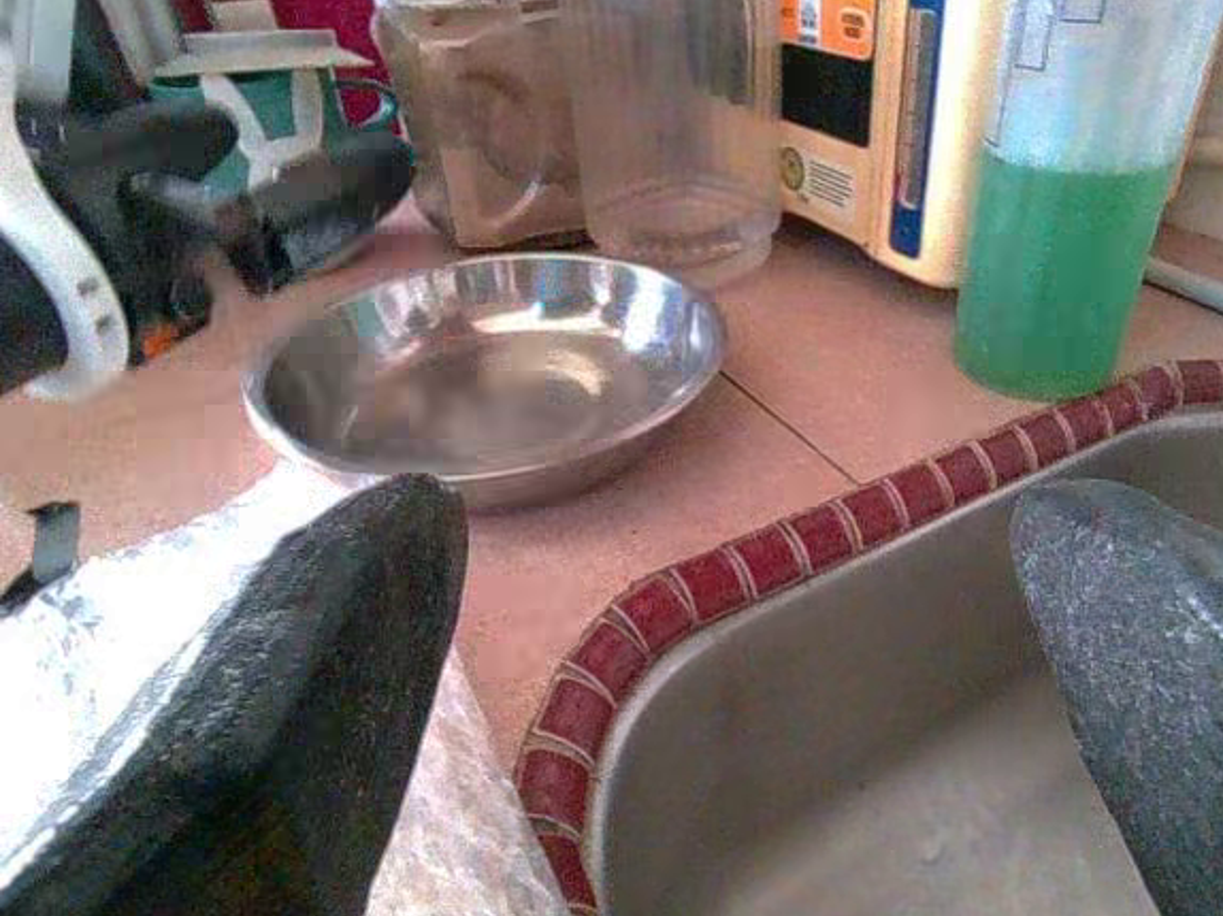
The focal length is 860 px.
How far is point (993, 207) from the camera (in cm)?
29.1
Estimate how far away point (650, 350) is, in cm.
34.9
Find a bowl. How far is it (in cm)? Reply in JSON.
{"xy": [491, 367], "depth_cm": 35.3}
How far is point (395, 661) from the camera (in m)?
0.078
